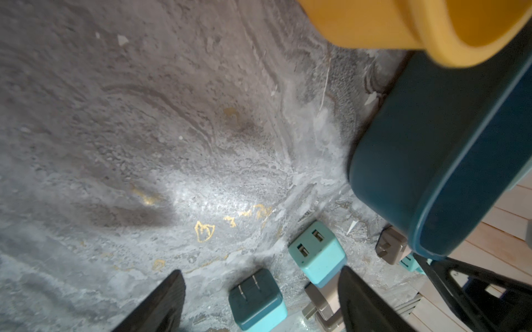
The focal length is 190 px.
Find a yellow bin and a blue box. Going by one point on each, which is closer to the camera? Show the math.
Yellow bin: pixel (412, 18), depth ≈ 5.4 cm
Blue box: pixel (316, 251), depth ≈ 15.5 cm
Depths: 5.4 < 15.5
Closer to the camera: yellow bin
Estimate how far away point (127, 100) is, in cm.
8.1
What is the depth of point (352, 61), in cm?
12.4
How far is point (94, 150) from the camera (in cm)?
8.2
